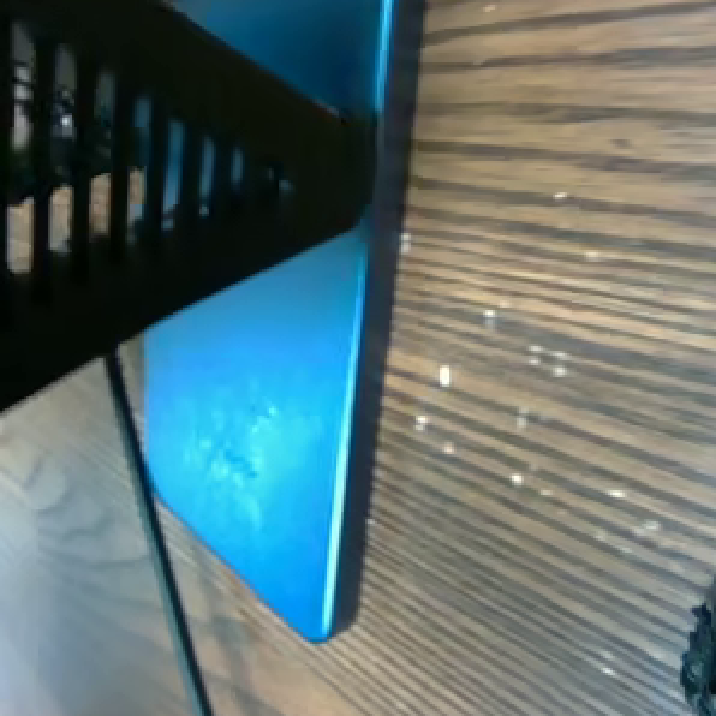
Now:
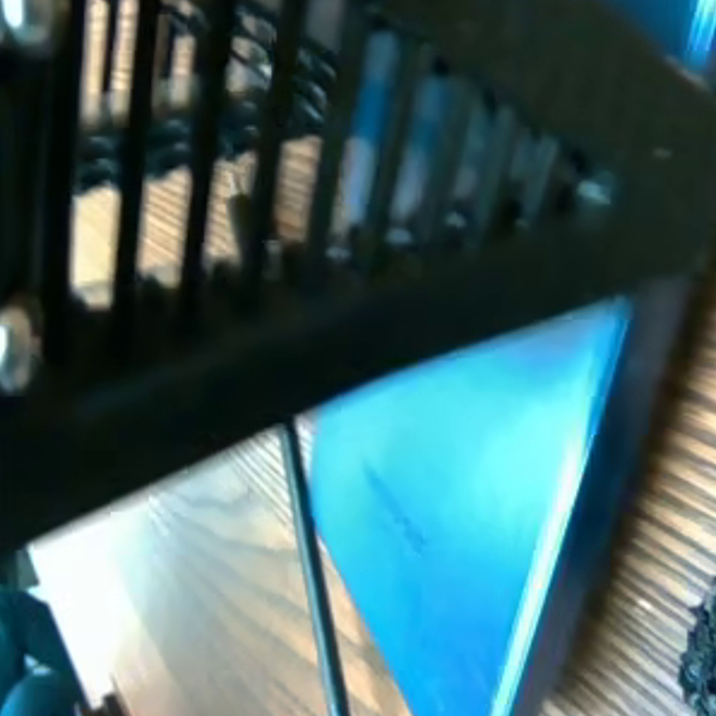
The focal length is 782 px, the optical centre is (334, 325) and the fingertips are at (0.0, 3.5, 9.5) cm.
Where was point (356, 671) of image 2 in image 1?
[206, 647]
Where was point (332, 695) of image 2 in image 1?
[187, 672]
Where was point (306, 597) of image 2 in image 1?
[159, 591]
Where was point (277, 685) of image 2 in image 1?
[150, 684]
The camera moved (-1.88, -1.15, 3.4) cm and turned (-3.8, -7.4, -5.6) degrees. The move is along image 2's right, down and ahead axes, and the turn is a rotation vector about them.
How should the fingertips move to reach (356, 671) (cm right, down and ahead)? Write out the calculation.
In image 1: (206, 647)
Lens distortion: small
Corrected for the turn = (206, 647) rotated by (3.8, 7.4, 5.6) degrees = (283, 575)
Disparity in y = 575 - 671 = -96 px
Pixels from centre = 575 - 325 = 250 px
Depth = (focal length * move down - pixels from centre * move ahead) / disparity = (782 * (-1.15) - 250 * 3.4) / (-96) = (-899.3 - 850) / (-96) = -1749.3 / (-96) = 18.2 cm
Right of the camera = (x - centre x) * depth / focal length = (356 - 334) * 18.2 / 782 = 0.5 cm
Down from the camera = (y - centre y) * depth / focal length = (671 - 325) * 18.2 / 782 = 8.1 cm
From the fingertips = (right, down, depth) - fingertips = (0.5, 8.1, 18.2) - (0.0, 3.5, 9.5) = (0.5, 4.6, 8.7) cm
Between the fingers? no
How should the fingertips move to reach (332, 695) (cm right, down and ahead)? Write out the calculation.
In image 1: (187, 672)
Lens distortion: small
Corrected for the turn = (187, 672) rotated by (3.8, 7.4, 5.6) degrees = (263, 596)
Disparity in y = 596 - 695 = -99 px
Pixels from centre = 596 - 325 = 271 px
Depth = (focal length * move down - pixels from centre * move ahead) / disparity = (782 * (-1.15) - 271 * 3.4) / (-99) = (-899.3 - 921.4) / (-99) = -1820.7 / (-99) = 18.4 cm
Right of the camera = (x - centre x) * depth / focal length = (332 - 334) * 18.4 / 782 = 0.0 cm
Down from the camera = (y - centre y) * depth / focal length = (695 - 325) * 18.4 / 782 = 8.7 cm
From the fingertips = (right, down, depth) - fingertips = (0.0, 8.7, 18.4) - (0.0, 3.5, 9.5) = (0.0, 5.2, 8.9) cm
Between the fingers? no
